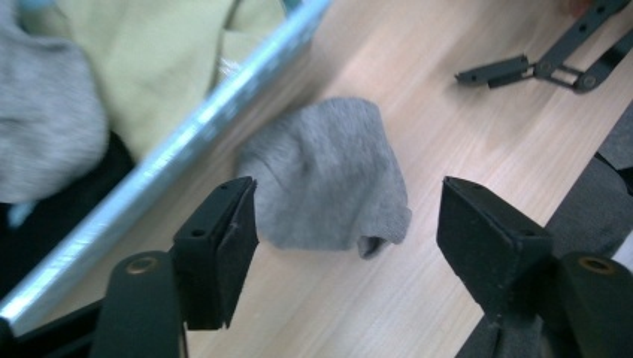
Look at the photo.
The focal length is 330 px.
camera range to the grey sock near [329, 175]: 163 mm
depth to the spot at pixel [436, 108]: 216 mm
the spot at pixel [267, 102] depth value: 192 mm
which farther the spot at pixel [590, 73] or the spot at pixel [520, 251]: the spot at pixel [590, 73]
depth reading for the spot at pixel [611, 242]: 328 mm
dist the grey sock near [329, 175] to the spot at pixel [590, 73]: 148 mm
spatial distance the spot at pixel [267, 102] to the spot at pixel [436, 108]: 112 mm
